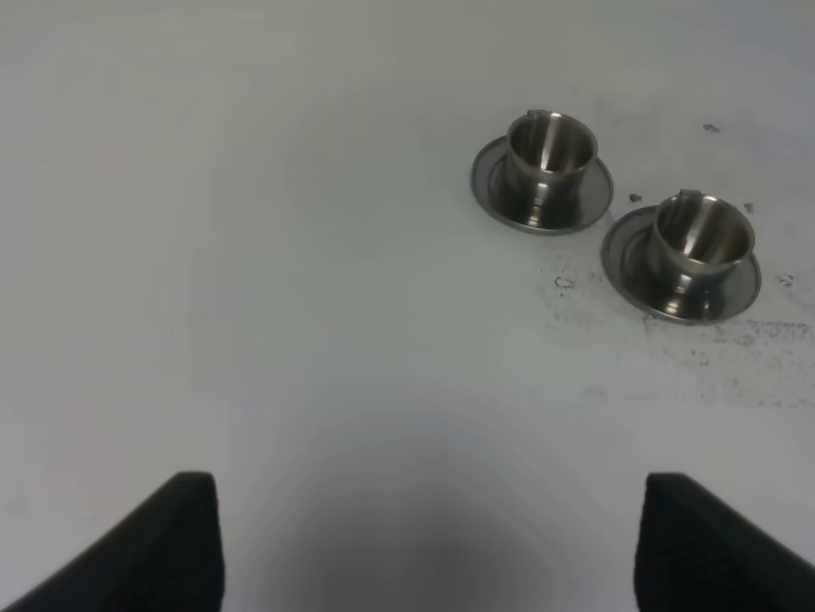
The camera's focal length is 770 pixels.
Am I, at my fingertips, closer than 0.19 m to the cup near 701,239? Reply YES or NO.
NO

